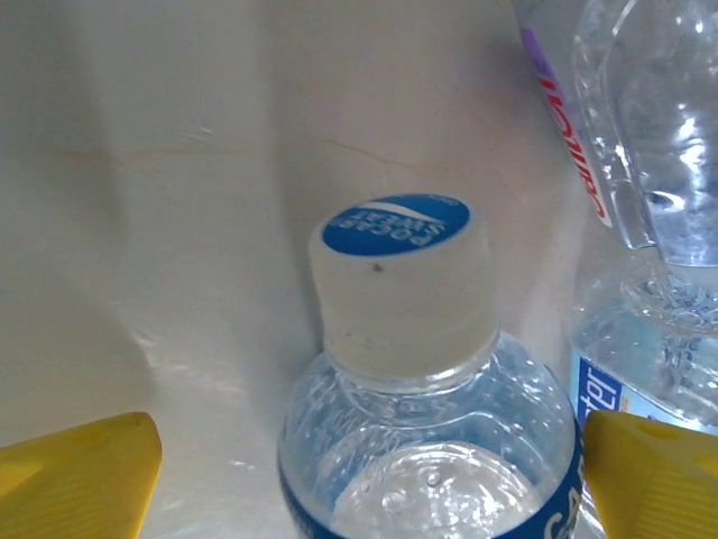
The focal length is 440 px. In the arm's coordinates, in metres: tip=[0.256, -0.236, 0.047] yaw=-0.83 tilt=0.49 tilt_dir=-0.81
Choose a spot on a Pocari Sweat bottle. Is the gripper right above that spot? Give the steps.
Pocari Sweat bottle: pixel (427, 431)
Where the gripper would land: (367, 433)
Offset right in the picture ~ 0.008 m
Offset up in the picture ~ 0.005 m
Picture right, in the arm's axes = (cos(yaw), sin(yaw)) = (cos(-0.83), sin(-0.83)) = (0.675, -0.738)
Picture up, in the arm's axes = (-sin(yaw), cos(yaw)) = (0.738, 0.675)
Move = offset right * picture right + offset up * picture up = 0.008 * (0.675, -0.738) + 0.005 * (0.738, 0.675) = (0.009, -0.003) m
Target = tip + move = (0.256, -0.236) + (0.009, -0.003) = (0.265, -0.239) m
Length of the move = sqrt(0.009**2 + (-0.003)**2) = 0.009 m
Lined up (within 0.02 m)? 0.009 < 0.02, so yes
